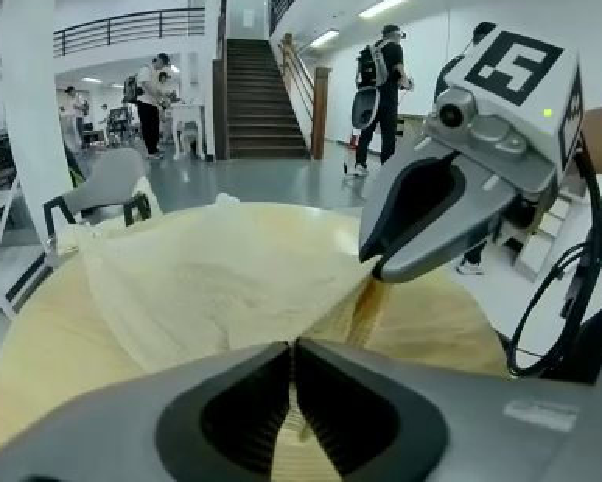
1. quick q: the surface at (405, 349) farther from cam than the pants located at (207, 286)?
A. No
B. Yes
A
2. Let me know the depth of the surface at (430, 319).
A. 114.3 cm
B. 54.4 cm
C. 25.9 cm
C
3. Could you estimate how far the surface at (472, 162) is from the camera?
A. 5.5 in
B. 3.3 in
A
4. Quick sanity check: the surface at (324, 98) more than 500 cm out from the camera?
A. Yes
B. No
B
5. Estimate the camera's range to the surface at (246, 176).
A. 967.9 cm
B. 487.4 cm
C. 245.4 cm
C
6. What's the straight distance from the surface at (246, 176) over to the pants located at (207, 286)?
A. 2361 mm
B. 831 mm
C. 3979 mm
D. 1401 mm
A
